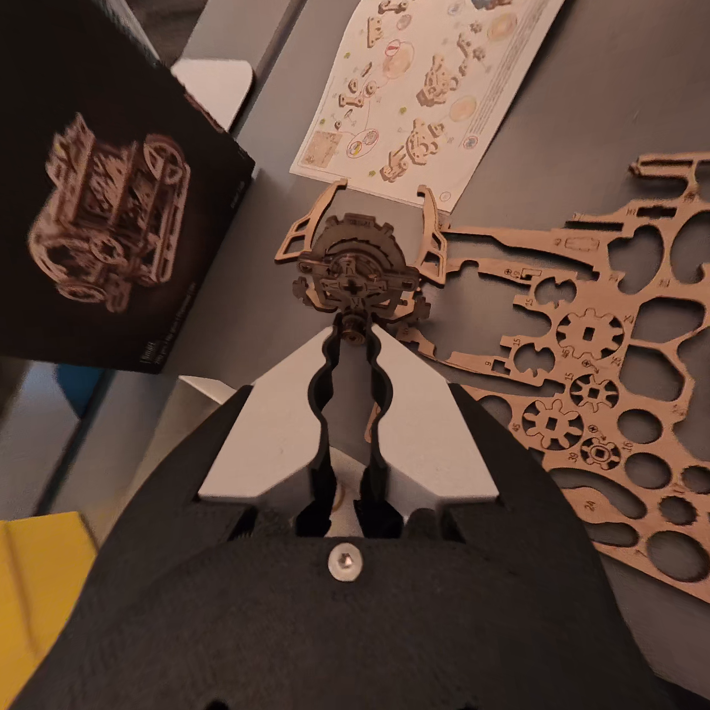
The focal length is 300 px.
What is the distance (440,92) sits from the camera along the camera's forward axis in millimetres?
184

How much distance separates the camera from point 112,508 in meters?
0.261

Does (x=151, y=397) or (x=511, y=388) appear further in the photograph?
(x=151, y=397)

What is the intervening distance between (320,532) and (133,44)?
291 millimetres

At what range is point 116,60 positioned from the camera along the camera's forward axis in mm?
162

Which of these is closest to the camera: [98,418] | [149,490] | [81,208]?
[149,490]

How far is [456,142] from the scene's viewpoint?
177 mm

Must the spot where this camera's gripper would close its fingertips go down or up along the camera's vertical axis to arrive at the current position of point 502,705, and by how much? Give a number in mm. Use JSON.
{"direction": "down", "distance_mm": 58}

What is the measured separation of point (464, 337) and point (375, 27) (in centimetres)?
22.9

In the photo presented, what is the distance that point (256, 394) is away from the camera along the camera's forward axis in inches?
3.62

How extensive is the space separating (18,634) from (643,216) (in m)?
0.415

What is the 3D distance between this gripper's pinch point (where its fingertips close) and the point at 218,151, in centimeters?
18.5

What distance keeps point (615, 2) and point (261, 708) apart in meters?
0.291

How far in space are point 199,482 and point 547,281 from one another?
162 mm

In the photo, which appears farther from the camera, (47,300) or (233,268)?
(233,268)

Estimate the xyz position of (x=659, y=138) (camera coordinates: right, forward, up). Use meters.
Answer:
(0.137, 0.134, 0.098)

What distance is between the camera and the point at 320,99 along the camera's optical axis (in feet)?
0.771

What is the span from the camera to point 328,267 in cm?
11.9

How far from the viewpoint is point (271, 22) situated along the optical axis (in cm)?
28.3

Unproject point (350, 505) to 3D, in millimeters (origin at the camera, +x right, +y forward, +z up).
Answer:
(-2, 166, -84)

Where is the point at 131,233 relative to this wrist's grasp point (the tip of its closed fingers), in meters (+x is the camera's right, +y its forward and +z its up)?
(-0.150, 0.048, 0.067)

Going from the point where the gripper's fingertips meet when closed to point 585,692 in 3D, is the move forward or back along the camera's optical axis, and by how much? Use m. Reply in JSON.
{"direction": "back", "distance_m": 0.115}

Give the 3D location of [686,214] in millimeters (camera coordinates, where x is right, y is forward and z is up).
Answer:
(136, 122, 58)

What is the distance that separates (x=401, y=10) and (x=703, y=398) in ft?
0.927

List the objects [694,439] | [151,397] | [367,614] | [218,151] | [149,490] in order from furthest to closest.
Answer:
[151,397] > [218,151] > [694,439] > [149,490] > [367,614]

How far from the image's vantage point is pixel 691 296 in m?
0.117

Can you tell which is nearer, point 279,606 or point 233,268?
point 279,606
